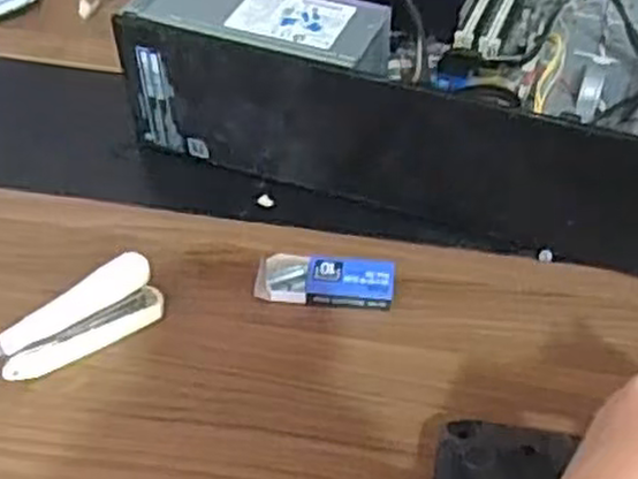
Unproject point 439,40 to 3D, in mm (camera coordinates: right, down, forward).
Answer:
(96, -154, 668)

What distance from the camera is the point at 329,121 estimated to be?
1.774 feet

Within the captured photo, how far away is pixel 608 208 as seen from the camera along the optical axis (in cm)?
49.7

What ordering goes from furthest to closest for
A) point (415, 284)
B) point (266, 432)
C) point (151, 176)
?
point (151, 176) > point (415, 284) > point (266, 432)

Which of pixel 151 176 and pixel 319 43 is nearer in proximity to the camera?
pixel 319 43

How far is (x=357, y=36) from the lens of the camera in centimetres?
54.0

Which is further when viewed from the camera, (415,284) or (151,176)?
(151,176)

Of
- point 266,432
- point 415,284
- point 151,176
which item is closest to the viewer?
point 266,432

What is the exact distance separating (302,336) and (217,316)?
5.1cm

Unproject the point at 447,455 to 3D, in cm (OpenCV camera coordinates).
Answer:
(6.3, 10.5, 39.9)

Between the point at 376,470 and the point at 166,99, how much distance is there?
28.9cm

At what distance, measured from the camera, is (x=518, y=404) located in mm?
451

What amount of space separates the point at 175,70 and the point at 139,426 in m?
0.234

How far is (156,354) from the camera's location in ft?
1.563

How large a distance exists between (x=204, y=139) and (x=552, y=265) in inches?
9.72

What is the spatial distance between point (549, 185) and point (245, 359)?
21.0 cm

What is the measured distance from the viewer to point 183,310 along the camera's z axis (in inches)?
19.57

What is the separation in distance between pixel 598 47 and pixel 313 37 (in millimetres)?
288

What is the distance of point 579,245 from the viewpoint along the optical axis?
52.0 cm

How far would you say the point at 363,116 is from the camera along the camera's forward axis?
532 mm

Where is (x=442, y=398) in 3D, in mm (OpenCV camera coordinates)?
(69, 88, 456)

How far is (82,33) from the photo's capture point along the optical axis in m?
0.717
